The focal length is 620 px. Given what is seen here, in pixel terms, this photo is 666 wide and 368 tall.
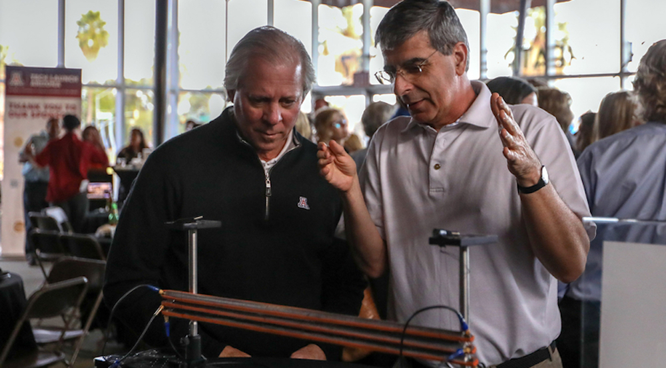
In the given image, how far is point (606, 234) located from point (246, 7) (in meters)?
10.5

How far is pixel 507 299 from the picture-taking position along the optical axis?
1373mm

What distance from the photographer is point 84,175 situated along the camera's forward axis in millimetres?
7379

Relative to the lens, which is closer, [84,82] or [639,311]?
[639,311]

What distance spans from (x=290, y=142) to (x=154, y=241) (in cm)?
44

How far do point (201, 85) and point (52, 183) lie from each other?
13.2 ft

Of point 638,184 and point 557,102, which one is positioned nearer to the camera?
point 638,184

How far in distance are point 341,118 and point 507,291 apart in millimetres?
2491

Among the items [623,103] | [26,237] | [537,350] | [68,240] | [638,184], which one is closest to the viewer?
[537,350]

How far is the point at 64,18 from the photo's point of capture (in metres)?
9.90

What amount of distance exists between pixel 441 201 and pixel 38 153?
7.19 meters

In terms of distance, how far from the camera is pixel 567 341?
1.37 m

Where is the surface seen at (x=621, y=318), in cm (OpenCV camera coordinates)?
(50, 23, 107)

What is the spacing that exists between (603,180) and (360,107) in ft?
28.6

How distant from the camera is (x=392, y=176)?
5.08 ft

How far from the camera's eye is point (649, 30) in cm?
806

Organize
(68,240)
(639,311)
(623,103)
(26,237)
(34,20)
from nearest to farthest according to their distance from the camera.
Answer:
1. (639,311)
2. (623,103)
3. (68,240)
4. (26,237)
5. (34,20)

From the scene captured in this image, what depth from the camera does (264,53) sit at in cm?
151

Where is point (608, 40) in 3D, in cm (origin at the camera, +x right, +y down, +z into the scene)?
(368, -191, 831)

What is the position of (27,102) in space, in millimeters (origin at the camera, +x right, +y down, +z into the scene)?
(-3906, -1048, 7957)

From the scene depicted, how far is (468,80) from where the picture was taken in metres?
1.53

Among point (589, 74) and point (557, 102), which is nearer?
point (557, 102)

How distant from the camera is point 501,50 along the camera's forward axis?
938cm
